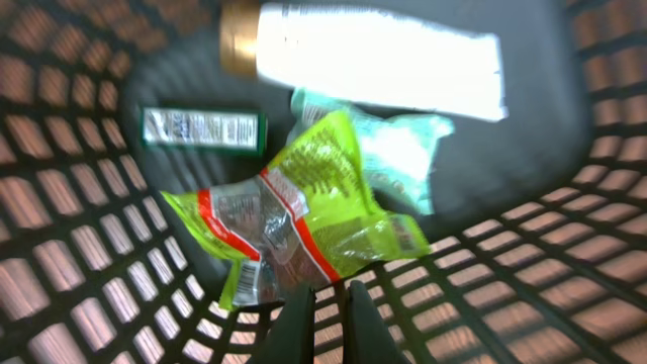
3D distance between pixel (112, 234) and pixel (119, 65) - 0.122 m
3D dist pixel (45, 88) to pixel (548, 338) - 0.306 m
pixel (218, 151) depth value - 0.248 m
